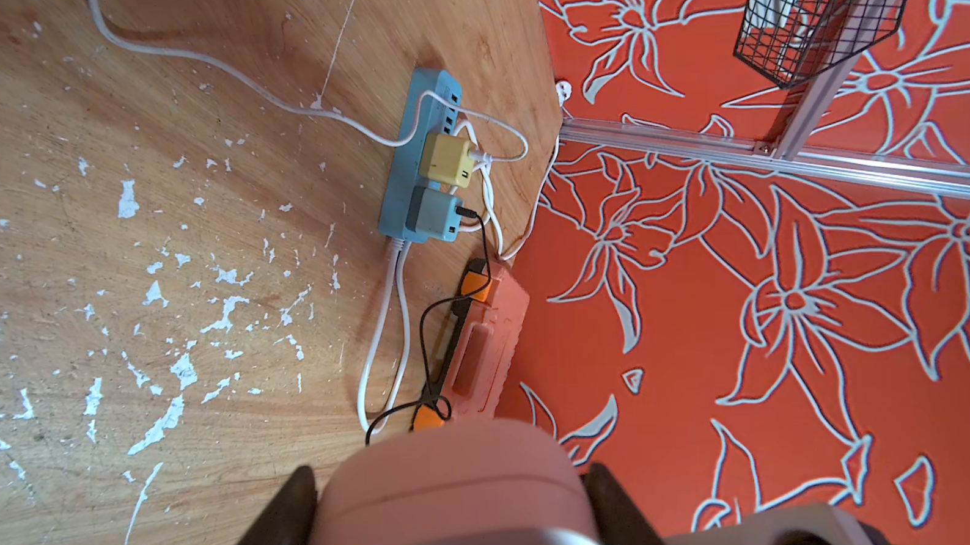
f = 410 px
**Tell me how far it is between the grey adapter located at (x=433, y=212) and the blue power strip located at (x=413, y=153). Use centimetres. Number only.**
5.9

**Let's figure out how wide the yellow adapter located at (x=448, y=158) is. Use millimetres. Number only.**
50

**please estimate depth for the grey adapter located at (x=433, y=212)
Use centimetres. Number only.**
38.2

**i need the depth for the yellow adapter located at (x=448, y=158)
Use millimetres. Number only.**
377

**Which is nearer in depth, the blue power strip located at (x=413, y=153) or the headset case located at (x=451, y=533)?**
headset case

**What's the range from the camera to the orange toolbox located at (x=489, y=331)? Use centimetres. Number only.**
60.5

